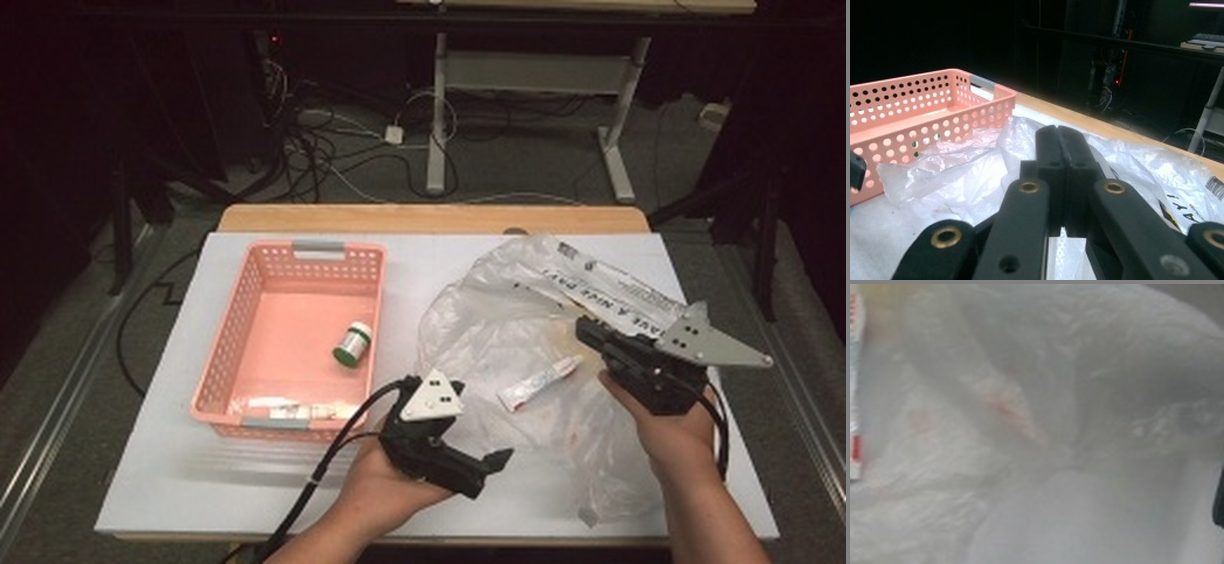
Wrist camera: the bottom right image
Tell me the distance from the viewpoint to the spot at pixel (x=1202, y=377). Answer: 31.7 centimetres.
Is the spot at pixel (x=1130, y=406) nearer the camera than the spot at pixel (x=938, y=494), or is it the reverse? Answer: The spot at pixel (x=938, y=494).
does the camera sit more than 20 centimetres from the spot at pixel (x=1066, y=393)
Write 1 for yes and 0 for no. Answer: 1
